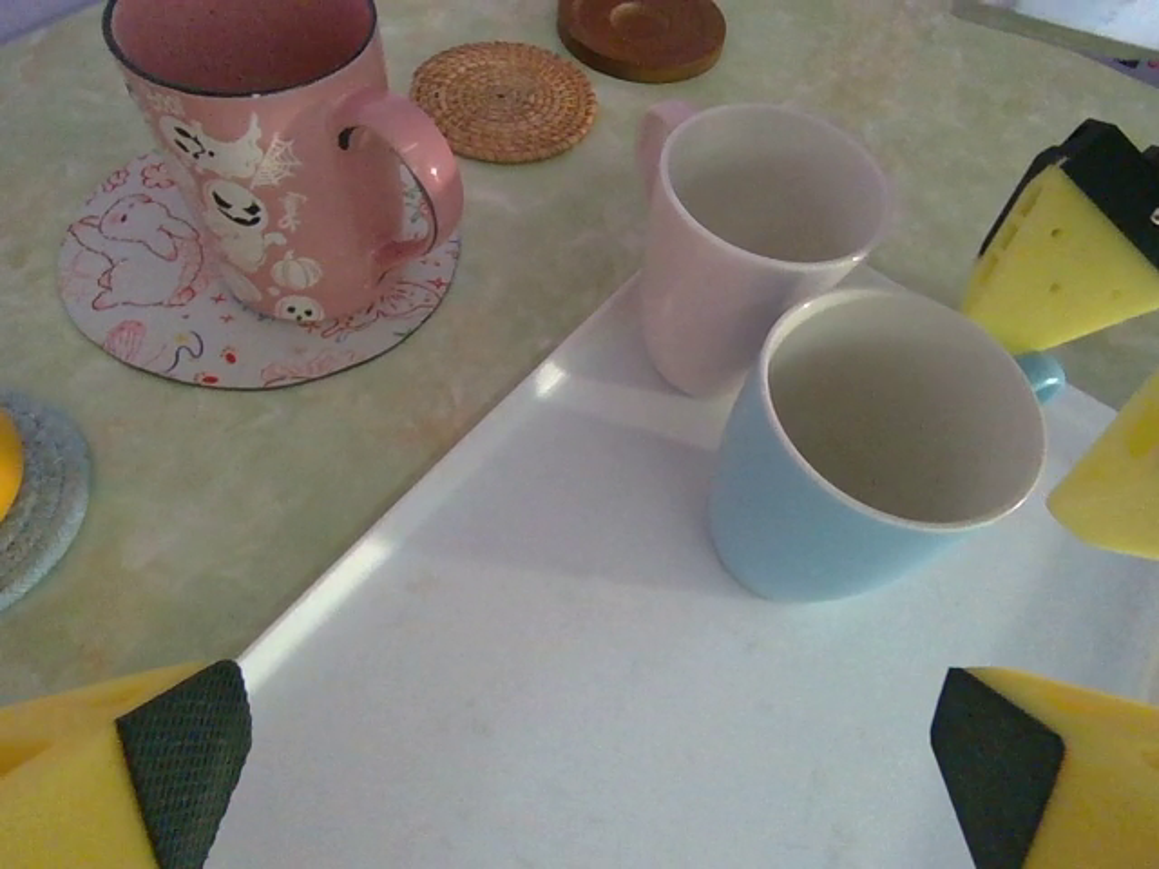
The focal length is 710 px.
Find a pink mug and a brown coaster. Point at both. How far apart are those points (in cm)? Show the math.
Pink mug: at (272, 113), depth ~ 22.5 cm
Brown coaster: at (638, 40), depth ~ 44.5 cm
Difference in the image plane ~ 19.8 cm
Depth difference = 44.5 - 22.5 = 22.0 cm
Straight-line distance = sqrt(difference in the image plane**2 + depth difference**2) = sqrt(19.8**2 + 22.0**2) = 29.6 cm
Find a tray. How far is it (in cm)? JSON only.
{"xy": [529, 678], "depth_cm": 25.3}
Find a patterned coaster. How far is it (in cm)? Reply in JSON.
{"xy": [42, 524], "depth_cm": 26.0}
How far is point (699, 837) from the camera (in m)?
0.23
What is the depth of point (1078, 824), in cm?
7.2
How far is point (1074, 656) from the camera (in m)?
0.28
